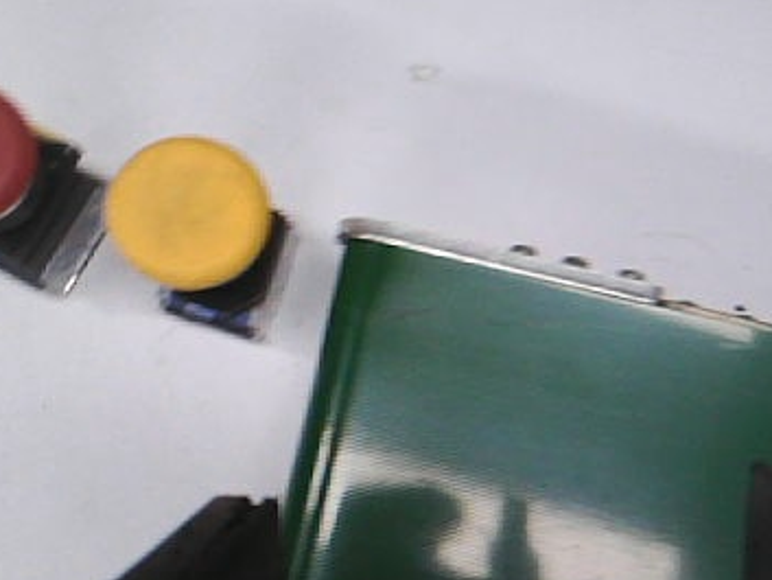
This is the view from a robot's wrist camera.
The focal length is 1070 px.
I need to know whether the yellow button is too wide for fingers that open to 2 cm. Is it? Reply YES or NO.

YES

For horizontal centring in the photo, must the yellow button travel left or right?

right

